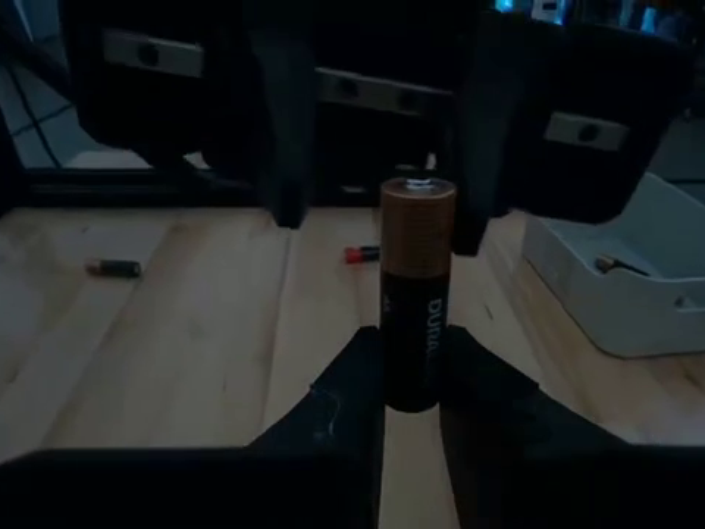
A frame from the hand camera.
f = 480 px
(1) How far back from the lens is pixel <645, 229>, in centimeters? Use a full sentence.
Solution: From the viewpoint of this photo, pixel <645, 229> is 48.3 cm away.
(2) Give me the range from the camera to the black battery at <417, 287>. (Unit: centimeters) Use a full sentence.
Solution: By my estimate, the black battery at <417, 287> is 9.0 cm from the camera.
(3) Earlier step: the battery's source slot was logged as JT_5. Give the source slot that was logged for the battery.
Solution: JT_5
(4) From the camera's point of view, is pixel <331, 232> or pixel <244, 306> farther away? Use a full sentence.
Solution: In terms of distance to the camera, between pixel <244, 306> and pixel <331, 232> the larger belongs to pixel <331, 232>.
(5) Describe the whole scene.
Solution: In a dimly lit view, dark gripper fingers hold a copper and black battery upright above a wooden surface. Other small batteries lie around, and a pale open bin with a battery-like item inside sits on the right. Dark machinery with light metal plates fills the upper part of the view.
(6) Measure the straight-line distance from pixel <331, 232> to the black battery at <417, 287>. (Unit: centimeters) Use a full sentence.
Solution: The distance from pixel <331, 232> to the black battery at <417, 287> is 44.3 cm.
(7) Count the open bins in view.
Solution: One bin
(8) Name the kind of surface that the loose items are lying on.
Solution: They are lying on a light wooden surface with visible planks.
